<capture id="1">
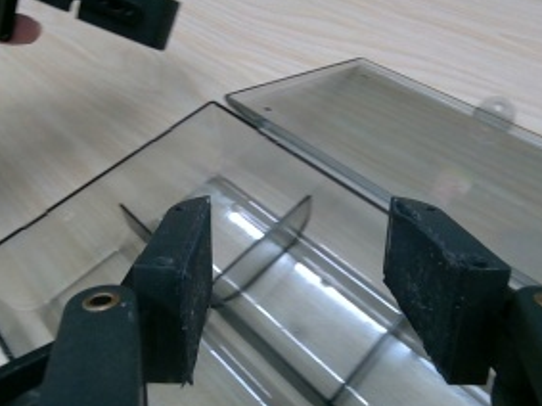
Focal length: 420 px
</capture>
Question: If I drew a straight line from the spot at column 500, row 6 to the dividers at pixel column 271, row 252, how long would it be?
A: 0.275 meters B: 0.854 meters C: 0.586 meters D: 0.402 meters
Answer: A

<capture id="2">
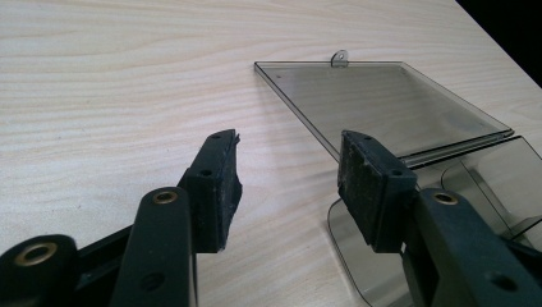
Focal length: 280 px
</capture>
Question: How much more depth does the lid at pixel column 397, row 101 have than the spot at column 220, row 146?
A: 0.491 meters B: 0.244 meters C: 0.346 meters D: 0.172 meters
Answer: D

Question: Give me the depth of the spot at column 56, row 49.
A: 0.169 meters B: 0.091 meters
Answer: A

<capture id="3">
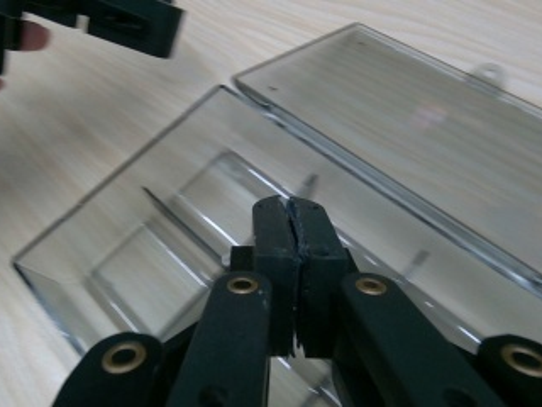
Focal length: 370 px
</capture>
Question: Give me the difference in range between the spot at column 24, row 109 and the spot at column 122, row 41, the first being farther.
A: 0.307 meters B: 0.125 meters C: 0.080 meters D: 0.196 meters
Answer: C

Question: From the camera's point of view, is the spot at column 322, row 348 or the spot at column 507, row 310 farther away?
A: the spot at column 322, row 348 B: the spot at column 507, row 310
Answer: B

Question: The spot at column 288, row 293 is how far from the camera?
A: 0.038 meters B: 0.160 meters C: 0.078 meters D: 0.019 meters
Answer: C

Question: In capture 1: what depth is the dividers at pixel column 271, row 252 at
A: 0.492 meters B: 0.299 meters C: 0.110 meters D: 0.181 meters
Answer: D

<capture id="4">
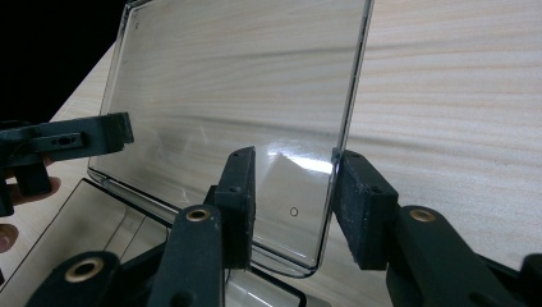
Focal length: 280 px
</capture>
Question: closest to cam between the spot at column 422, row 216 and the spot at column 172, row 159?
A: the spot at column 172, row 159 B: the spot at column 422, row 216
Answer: B

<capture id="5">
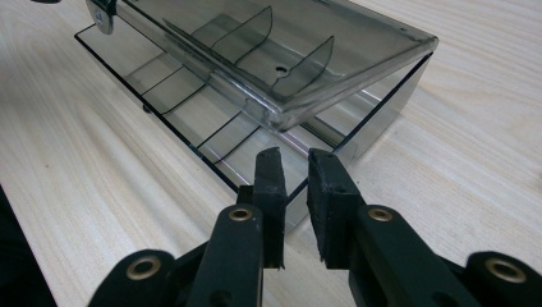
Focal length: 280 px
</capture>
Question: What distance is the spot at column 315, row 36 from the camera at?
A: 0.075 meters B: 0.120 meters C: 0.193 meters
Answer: C

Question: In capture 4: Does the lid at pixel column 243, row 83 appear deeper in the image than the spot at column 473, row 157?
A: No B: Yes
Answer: B

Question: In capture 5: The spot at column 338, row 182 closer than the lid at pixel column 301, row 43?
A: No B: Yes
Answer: B

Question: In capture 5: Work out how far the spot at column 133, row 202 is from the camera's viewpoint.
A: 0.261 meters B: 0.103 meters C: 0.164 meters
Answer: C

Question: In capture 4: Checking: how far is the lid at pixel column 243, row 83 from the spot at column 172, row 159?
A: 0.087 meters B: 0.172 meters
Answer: A

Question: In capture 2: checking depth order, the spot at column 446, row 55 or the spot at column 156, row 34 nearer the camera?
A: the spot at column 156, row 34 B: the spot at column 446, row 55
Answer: A

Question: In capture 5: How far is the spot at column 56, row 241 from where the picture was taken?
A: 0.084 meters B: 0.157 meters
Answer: B

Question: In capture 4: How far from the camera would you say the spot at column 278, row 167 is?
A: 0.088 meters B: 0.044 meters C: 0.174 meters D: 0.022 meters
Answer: C

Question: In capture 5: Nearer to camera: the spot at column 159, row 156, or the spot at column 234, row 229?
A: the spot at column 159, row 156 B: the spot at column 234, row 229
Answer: B

